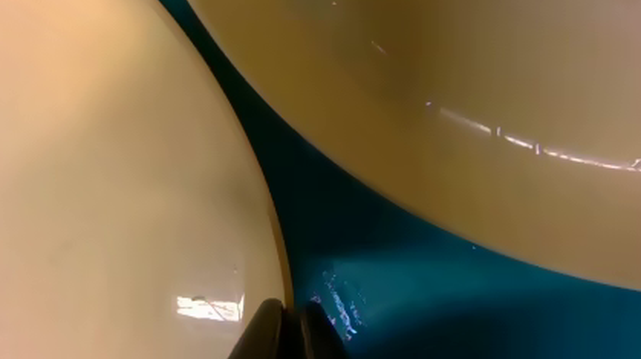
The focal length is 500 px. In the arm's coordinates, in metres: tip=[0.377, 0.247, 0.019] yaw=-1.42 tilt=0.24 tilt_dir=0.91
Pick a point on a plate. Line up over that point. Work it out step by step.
Plate: pixel (43, 257)
Where the gripper would land: (302, 279)
Error right in the image ≈ -0.066 m
Error up in the image ≈ -0.001 m
Image right, in the arm's axes = (cos(yaw), sin(yaw)) = (cos(-1.42), sin(-1.42)) = (0.150, -0.989)
Image up, in the arm's axes = (-sin(yaw), cos(yaw)) = (0.989, 0.150)
Move = error right × image right + error up × image up = -0.066 × (0.150, -0.989) + (-0.001) × (0.989, 0.150) = (-0.011, 0.065) m
Goal = tip + move = (0.377, 0.247) + (-0.011, 0.065) = (0.366, 0.312) m
Distance to move = √((-0.011)² + 0.065²) = 0.066 m
Lined up before moving (within 0.02 m)? 0.066 ≥ 0.02, so no
